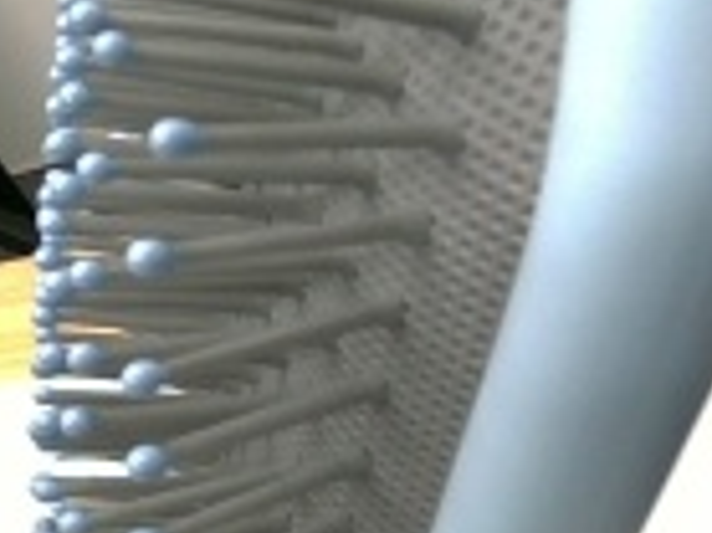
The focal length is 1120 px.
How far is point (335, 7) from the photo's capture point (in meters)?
0.07

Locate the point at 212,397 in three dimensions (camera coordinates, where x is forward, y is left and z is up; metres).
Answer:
(0.073, 0.010, -0.009)

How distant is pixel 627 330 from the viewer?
0.07 meters

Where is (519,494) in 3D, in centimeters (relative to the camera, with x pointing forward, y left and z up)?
(7.4, -1.0, -1.5)

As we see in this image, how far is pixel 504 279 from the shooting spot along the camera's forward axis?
0.07 m

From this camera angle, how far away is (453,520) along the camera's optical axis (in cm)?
7.8

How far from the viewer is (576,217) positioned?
0.217 ft

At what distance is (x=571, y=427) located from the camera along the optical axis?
0.233 feet

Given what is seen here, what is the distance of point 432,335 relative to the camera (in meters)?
0.07

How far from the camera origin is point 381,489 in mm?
71

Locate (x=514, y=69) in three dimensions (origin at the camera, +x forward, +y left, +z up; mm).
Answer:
(59, -8, 10)

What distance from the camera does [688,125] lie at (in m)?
0.06
